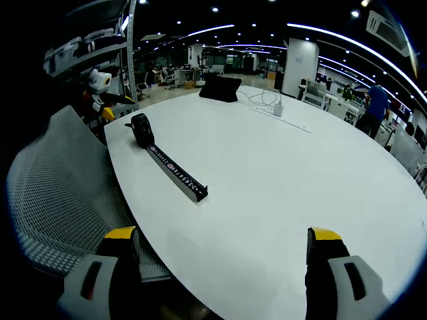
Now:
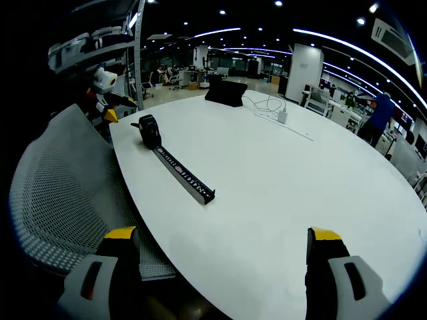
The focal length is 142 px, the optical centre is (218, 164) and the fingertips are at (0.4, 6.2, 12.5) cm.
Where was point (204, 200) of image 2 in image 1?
[197, 197]
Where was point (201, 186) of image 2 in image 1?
[194, 183]
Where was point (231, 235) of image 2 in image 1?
[226, 232]
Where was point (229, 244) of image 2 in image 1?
[224, 242]
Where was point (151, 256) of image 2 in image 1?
[148, 257]
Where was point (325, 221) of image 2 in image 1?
[324, 217]
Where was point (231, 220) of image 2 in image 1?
[226, 217]
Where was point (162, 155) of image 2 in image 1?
[155, 153]
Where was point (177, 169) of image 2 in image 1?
[169, 167]
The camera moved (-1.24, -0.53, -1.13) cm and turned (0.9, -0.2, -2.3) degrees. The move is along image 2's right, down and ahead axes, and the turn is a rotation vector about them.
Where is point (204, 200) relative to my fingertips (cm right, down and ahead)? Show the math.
In image 1: (197, 197)
Lens distortion: small
Without the rotation = (197, 197) rotated by (-0.9, 0.2, 2.3) degrees = (196, 198)
Shift in x = 196 - 204 = -8 px, too small to triangulate
Estimated depth ≈ 24.1 cm
Right of the camera ≈ -2.4 cm
Down from the camera ≈ 6.4 cm
Offset = (right, down, depth) - fingertips = (-2.4, 6.4, 24.1) - (0.4, 6.2, 12.5) = (-2.8, 0.2, 11.6) cm
Between the fingers? no
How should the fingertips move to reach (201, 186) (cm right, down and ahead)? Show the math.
In image 1: (194, 183)
Lens distortion: small
Without the rotation = (194, 183) rotated by (-0.9, 0.2, 2.3) degrees = (194, 184)
Shift in x = 194 - 201 = -7 px, too small to triangulate
Estimated depth ≈ 25.9 cm
Right of the camera = (x - centre x) × depth / focal length = (201 - 218) × 25.9 / 142 = -3.1 cm
Down from the camera = (y - centre y) × depth / focal length = (186 - 164) × 25.9 / 142 = 4.0 cm
Offset = (right, down, depth) - fingertips = (-3.1, 4.0, 25.9) - (0.4, 6.2, 12.5) = (-3.5, -2.2, 13.4) cm
Between the fingers? no
